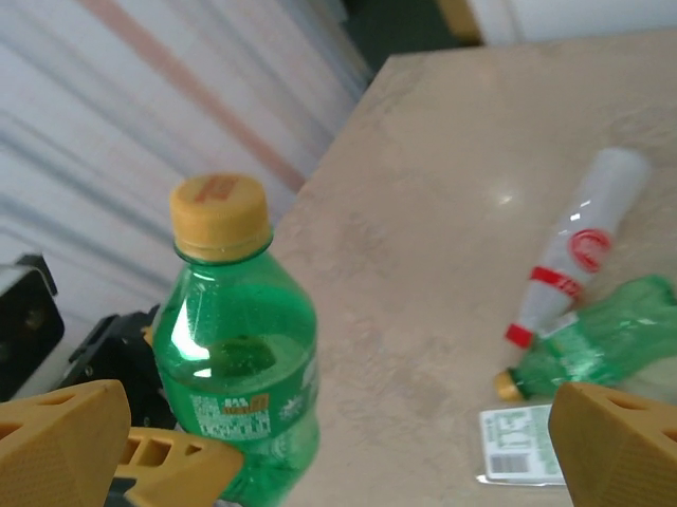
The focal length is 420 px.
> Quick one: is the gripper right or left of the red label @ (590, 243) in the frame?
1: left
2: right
1
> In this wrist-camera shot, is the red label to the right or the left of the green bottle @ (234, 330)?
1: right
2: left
1
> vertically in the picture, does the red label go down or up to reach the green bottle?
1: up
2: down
2
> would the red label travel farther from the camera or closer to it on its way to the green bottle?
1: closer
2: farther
1
